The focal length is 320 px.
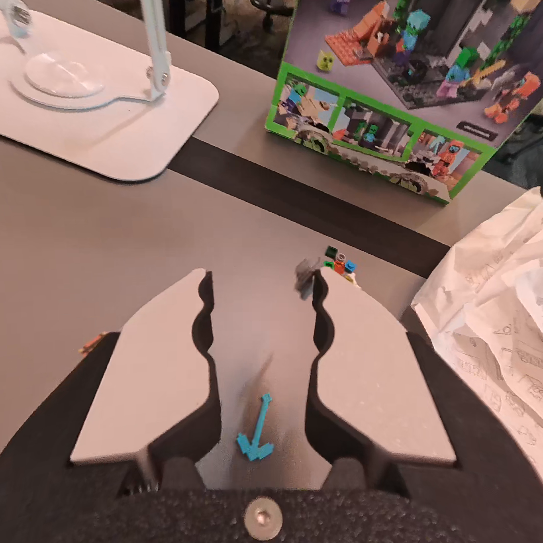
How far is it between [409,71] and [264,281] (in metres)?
0.192

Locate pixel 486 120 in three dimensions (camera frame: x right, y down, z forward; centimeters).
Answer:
(16.7, -11.5, 26.3)

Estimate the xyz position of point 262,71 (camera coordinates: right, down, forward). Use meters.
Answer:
(-0.052, -1.055, 1.792)

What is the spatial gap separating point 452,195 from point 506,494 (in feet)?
1.005

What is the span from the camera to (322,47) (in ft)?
0.850

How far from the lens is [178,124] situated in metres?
0.289

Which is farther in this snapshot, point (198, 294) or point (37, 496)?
point (198, 294)

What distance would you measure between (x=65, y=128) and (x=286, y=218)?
0.186 meters

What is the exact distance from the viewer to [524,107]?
0.823 ft

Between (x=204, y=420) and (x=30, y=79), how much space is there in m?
0.323

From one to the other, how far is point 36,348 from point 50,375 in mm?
18

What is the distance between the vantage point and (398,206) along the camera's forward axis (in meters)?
0.304

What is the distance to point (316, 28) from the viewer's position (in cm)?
25.2

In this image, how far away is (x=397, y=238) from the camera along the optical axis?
28.0cm

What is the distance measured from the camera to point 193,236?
23.1cm

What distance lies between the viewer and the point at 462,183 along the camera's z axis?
0.301 m

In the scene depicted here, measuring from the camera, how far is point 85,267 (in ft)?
0.653

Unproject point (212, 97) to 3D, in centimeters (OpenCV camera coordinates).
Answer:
(-5.8, -16.7, 32.4)

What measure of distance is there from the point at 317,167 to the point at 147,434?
286 mm
